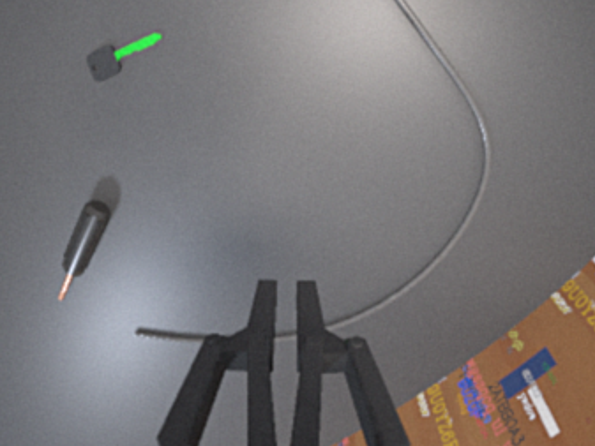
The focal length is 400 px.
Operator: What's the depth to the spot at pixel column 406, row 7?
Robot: About 20.9 centimetres
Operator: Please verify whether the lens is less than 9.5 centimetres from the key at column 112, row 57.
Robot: No
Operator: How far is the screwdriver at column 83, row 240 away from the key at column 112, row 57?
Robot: About 12.9 centimetres
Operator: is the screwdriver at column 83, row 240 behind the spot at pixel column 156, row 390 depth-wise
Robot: No
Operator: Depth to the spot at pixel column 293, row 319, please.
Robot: About 31.8 centimetres
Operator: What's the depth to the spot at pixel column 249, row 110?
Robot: About 24.3 centimetres
